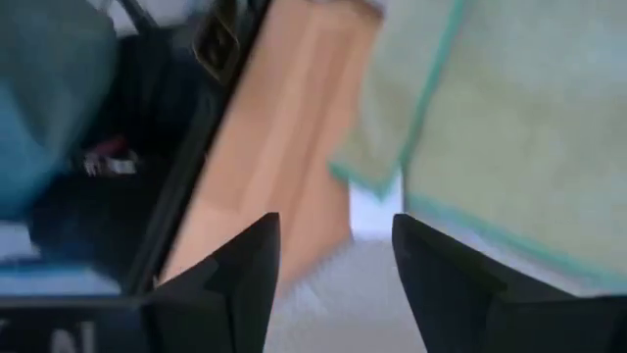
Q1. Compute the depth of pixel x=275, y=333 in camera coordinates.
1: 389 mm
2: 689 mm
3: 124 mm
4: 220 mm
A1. 4: 220 mm

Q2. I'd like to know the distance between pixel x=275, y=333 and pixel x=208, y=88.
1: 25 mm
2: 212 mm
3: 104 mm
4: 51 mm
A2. 2: 212 mm

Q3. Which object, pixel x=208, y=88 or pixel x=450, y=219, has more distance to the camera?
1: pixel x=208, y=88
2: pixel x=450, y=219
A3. 1: pixel x=208, y=88

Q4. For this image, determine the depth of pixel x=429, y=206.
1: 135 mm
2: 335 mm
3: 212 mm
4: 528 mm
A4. 3: 212 mm

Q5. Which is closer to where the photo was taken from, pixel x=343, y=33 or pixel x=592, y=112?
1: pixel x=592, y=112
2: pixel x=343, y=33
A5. 1: pixel x=592, y=112

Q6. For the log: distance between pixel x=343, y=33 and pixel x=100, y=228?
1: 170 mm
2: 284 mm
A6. 2: 284 mm

